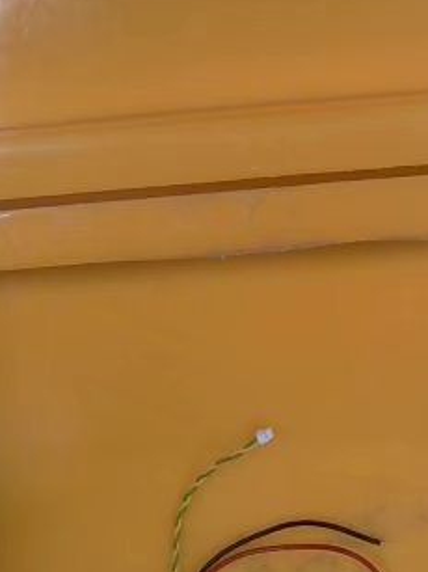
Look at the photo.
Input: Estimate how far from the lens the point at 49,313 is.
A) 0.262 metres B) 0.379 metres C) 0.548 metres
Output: A
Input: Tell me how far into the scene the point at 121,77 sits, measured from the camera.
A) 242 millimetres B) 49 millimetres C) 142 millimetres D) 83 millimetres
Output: A
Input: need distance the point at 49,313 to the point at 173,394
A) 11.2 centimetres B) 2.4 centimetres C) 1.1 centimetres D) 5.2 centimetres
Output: D
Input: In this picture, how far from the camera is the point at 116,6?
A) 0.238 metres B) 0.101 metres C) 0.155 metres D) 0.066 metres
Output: A
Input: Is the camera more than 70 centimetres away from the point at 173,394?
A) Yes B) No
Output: B
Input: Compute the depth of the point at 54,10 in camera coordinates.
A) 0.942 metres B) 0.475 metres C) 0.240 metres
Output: C
